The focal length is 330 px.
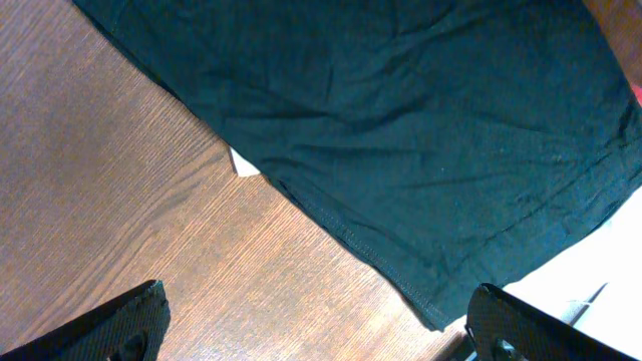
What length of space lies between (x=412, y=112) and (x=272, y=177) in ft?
0.47

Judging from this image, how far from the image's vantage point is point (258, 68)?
28.5 cm

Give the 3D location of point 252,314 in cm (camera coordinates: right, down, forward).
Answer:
(-6.6, 13.7, 32.8)

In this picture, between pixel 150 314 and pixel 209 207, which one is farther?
pixel 209 207

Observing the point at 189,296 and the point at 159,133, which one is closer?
the point at 159,133

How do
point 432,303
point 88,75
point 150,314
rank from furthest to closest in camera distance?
point 432,303, point 88,75, point 150,314

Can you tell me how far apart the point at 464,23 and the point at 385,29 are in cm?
7.5

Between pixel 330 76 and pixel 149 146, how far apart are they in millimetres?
176

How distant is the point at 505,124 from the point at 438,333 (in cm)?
22.8

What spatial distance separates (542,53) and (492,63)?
50mm

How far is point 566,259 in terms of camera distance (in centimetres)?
34.4

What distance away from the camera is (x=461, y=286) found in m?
0.33

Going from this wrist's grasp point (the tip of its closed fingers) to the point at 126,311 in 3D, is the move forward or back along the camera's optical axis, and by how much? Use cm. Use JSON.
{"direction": "back", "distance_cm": 2.0}

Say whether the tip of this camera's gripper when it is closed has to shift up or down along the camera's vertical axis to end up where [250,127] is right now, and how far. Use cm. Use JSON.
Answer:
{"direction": "up", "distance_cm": 8.1}

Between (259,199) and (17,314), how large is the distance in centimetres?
25.6

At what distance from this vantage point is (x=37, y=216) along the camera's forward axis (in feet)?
0.97

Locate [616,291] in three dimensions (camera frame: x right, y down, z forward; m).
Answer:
(0.328, 0.123, 0.354)

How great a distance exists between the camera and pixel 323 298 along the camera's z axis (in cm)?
33.2

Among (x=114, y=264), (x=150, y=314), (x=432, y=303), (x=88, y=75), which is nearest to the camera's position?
(x=150, y=314)

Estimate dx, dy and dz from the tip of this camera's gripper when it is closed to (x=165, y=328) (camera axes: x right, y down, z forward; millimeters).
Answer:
(-45, 10, 1)

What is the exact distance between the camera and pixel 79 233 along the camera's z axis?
301 mm

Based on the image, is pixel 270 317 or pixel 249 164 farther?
pixel 270 317

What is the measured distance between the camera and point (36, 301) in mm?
308

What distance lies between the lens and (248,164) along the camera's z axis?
0.30 m

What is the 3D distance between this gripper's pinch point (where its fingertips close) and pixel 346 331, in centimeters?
27.7

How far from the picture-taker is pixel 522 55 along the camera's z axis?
30.4 centimetres

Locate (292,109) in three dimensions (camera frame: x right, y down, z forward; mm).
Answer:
(-23, -62, 293)
